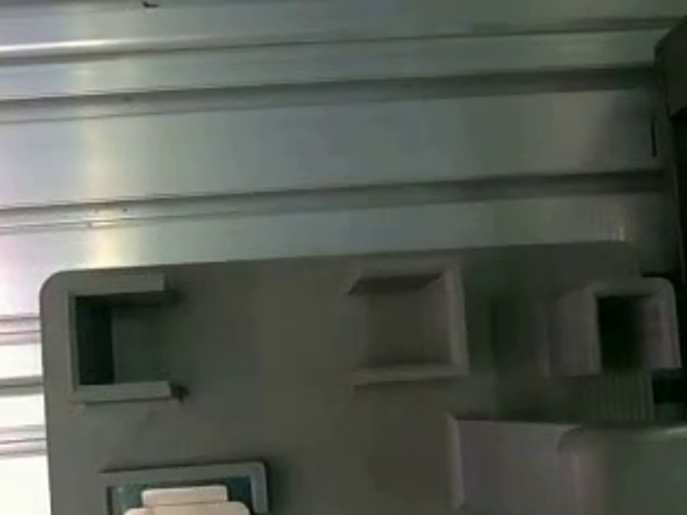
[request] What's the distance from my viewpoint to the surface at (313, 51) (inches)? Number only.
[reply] 13.1
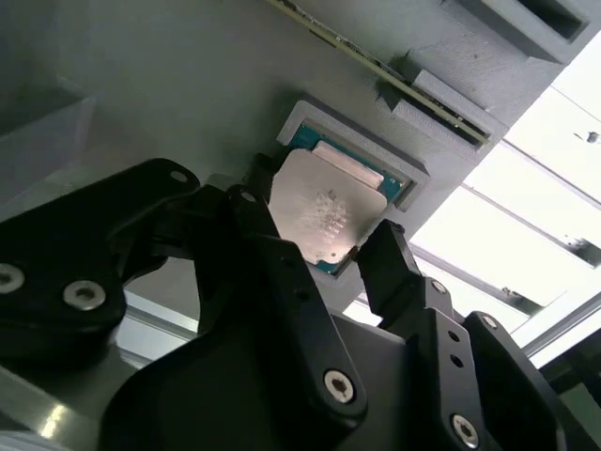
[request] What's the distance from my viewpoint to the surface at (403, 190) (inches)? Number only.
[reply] 5.7
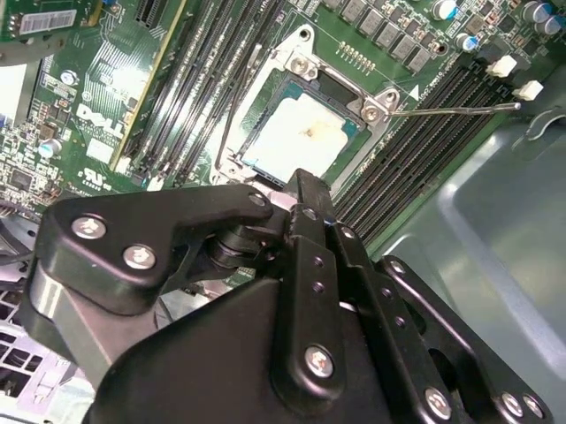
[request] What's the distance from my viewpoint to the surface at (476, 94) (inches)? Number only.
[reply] 7.3
